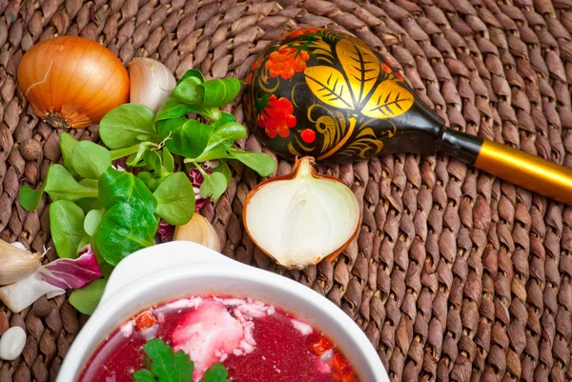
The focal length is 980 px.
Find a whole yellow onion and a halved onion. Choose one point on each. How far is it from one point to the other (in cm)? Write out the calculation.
Whole yellow onion: at (72, 81), depth ≈ 54.3 cm
Halved onion: at (301, 216), depth ≈ 54.8 cm
Offset in the image plane ≈ 14.7 cm
Depth offset = 54.8 - 54.3 = 0.5 cm
Straight-line distance = sqrt(offset in the image plane^2 + depth offset^2) = sqrt(14.7^2 + 0.5^2) = 14.7 cm
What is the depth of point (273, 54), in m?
0.571
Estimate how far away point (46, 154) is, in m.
0.564
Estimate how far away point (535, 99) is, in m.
0.608
